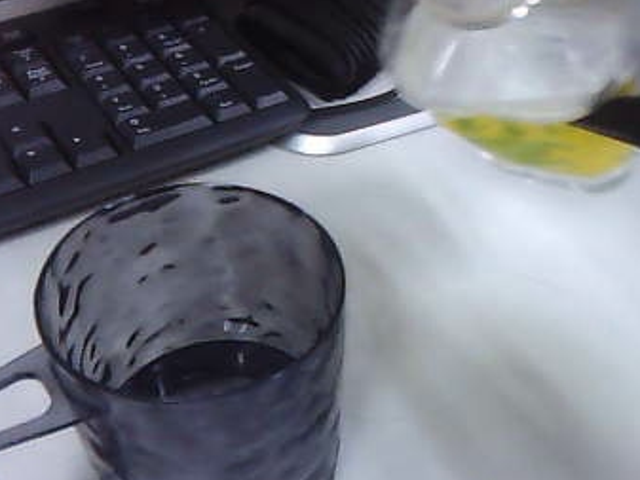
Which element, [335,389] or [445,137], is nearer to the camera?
[335,389]

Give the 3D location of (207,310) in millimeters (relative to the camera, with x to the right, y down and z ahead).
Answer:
(-35, 23, 279)

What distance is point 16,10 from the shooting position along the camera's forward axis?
0.457m

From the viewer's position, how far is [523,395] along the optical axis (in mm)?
312

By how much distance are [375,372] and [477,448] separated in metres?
0.049

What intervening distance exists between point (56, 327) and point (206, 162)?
179mm

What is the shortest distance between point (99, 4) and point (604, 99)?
1.044 feet

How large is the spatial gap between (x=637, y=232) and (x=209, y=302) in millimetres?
204

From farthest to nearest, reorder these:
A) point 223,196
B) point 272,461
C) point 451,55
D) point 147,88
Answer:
point 147,88
point 223,196
point 272,461
point 451,55

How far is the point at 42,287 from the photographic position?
8.74 inches

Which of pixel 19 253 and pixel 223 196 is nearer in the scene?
pixel 223 196

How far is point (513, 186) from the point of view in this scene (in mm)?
398

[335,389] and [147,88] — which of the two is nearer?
[335,389]

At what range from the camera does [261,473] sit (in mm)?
228

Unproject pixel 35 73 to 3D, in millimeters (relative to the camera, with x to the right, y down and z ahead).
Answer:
(-128, -75, 418)

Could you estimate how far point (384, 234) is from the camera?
0.376m

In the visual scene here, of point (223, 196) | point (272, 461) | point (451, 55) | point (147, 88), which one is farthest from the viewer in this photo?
point (147, 88)

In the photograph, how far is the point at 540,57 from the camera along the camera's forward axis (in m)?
0.197

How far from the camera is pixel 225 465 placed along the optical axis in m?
0.220

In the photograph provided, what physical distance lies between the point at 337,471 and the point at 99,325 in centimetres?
9.5

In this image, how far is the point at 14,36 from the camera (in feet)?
1.443

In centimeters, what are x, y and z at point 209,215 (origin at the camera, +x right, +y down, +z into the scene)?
(-3.1, -0.7, 25.5)

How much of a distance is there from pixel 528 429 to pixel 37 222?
0.215m
